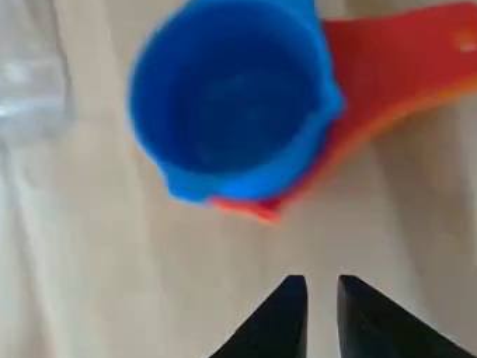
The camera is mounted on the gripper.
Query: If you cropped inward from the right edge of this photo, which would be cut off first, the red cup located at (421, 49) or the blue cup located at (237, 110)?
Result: the red cup
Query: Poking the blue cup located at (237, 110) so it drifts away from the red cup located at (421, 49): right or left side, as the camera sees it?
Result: right
